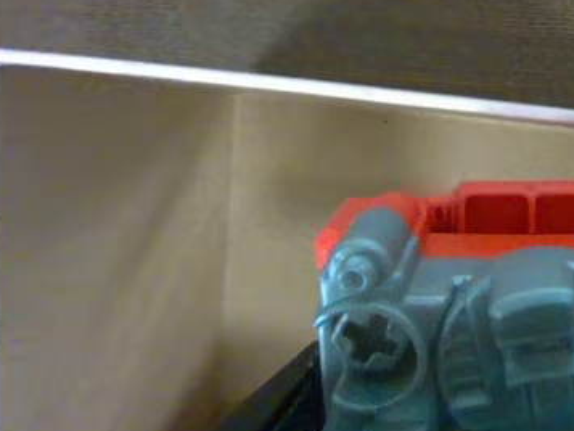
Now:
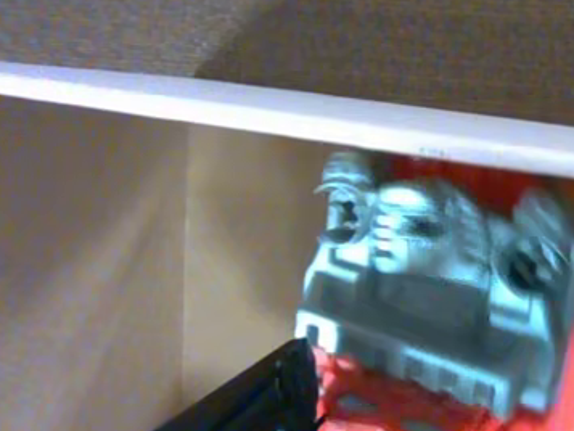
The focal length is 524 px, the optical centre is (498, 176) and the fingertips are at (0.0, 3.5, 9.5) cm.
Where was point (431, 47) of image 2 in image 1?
[457, 55]
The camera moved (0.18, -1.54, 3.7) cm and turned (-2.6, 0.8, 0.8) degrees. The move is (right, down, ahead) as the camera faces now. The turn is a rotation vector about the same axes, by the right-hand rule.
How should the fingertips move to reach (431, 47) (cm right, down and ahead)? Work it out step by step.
Same point in image 1: (457, 55)
Lens distortion: small
With the camera's turn undone = (457, 55) rotated by (2.6, -0.8, -0.8) degrees = (447, 30)
Shift in y = 30 − 47 = -17 px
Pixels from centre = 30 − 176 = -146 px
Depth = (focal length × move down − pixels from centre × move ahead) / shift = (524 × (-1.54) − (-146) × 3.7) / (-17) = (-806.96 − (-540.2)) / (-17) = -266.76 / (-17) = 15.7 cm
Right of the camera = (x − centre x) × depth / focal length = (431 − 498) × 15.7 / 524 = -2.0 cm
Down from the camera = (y − centre y) × depth / focal length = (47 − 176) × 15.7 / 524 = -3.9 cm
Offset = (right, down, depth) − fingertips = (-2.0, -3.9, 15.7) − (0.0, 3.5, 9.5) = (-2.0, -7.4, 6.2) cm
Between the fingers? no
